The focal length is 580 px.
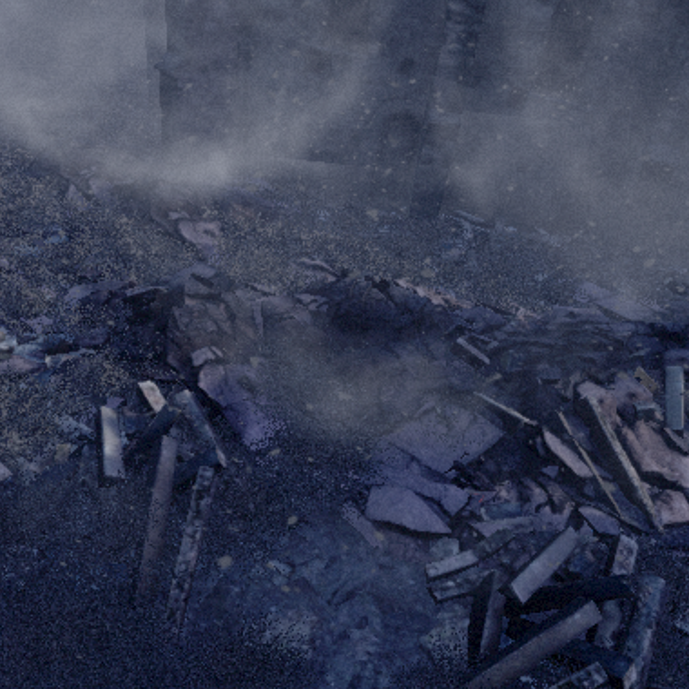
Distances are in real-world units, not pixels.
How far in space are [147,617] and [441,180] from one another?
10.1m

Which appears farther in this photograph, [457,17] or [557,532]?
[457,17]

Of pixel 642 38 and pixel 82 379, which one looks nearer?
pixel 82 379

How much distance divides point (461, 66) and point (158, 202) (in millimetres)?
5997

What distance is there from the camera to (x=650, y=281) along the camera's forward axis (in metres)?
11.5

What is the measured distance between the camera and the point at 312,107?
13.1 m

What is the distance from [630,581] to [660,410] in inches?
138

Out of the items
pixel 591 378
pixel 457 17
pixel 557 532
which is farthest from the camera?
pixel 457 17

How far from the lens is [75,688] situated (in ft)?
12.7

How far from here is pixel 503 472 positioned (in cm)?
629

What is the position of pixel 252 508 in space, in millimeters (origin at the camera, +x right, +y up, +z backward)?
(-850, -1549, -5239)

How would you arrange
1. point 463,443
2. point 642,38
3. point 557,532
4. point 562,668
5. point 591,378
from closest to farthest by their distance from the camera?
1. point 562,668
2. point 557,532
3. point 463,443
4. point 591,378
5. point 642,38

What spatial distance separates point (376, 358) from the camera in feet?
24.7

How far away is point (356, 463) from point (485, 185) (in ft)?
31.0

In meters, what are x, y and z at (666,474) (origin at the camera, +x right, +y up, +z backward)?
(3.82, -1.57, -6.68)

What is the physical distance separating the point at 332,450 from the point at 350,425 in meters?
0.54

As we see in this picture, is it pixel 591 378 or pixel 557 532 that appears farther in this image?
pixel 591 378

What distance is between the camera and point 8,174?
11569 mm

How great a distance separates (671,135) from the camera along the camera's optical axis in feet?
38.5

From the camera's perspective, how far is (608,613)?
4733 mm

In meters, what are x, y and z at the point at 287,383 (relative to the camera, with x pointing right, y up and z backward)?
(-0.68, -0.51, -6.99)

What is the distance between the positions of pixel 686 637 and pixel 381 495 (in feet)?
9.67

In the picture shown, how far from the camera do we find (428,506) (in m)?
5.61
